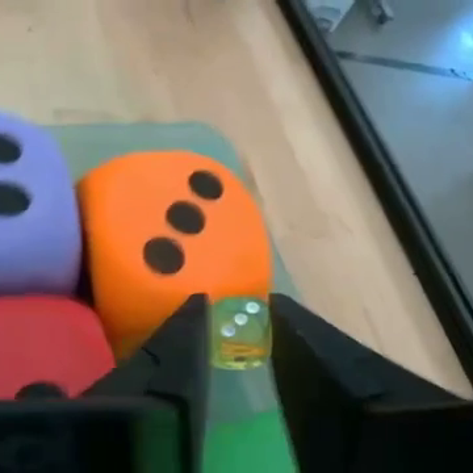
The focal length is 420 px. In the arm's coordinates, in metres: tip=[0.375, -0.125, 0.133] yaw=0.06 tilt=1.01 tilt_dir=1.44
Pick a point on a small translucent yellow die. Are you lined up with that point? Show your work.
Small translucent yellow die: at (241, 334)
Spot straight below the gripper: (236, 312)
Offset right in the image ≈ -0.004 m
Offset up in the image ≈ -0.011 m
Image right, in the arm's axes = (cos(yaw), sin(yaw)) = (cos(0.06), sin(0.06)) = (0.998, 0.060)
Image up, in the arm's axes = (-sin(yaw), cos(yaw)) = (-0.060, 0.998)
Move = offset right * image right + offset up * image up = -0.004 * (0.998, 0.060) + (-0.011) * (-0.060, 0.998) = (-0.003, -0.011) m
Target = tip + move = (0.375, -0.125) + (-0.003, -0.011) = (0.372, -0.136) m
Distance to move = sqrt((-0.003)^2 + (-0.011)^2) = 0.011 m
Lined up (within 0.02 m)? 0.011 < 0.02, so yes
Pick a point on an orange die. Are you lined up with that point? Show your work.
Orange die: at (172, 237)
Spot straight below the gripper: (236, 312)
Offset right in the image ≈ -0.008 m
Offset up in the image ≈ 0.052 m
Image right, in the arm's axes = (cos(yaw), sin(yaw)) = (cos(0.06), sin(0.06)) = (0.998, 0.060)
Image up, in the arm's axes = (-sin(yaw), cos(yaw)) = (-0.060, 0.998)
Move = offset right * image right + offset up * image up = -0.008 * (0.998, 0.060) + 0.052 * (-0.060, 0.998) = (-0.011, 0.051) m
Target = tip + move = (0.375, -0.125) + (-0.011, 0.051) = (0.364, -0.074) m
Distance to move = sqrt((-0.011)^2 + 0.051^2) = 0.052 m
Lined up (within 0.02 m)? 0.052 >= 0.02, so no
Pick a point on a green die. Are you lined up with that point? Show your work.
Green die: at (252, 440)
Spot straight below the gripper: (236, 312)
Offset right in the image ≈ 0.051 m
Offset up in the image ≈ -0.009 m
Image right, in the arm's axes = (cos(yaw), sin(yaw)) = (cos(0.06), sin(0.06)) = (0.998, 0.060)
Image up, in the arm's axes = (-sin(yaw), cos(yaw)) = (-0.060, 0.998)
Move = offset right * image right + offset up * image up = 0.051 * (0.998, 0.060) + (-0.009) * (-0.060, 0.998) = (0.051, -0.006) m
Target = tip + move = (0.375, -0.125) + (0.051, -0.006) = (0.426, -0.131) m
Distance to move = sqrt(0.051^2 + (-0.006)^2) = 0.051 m
Lined up (within 0.02 m)? 0.051 >= 0.02, so no
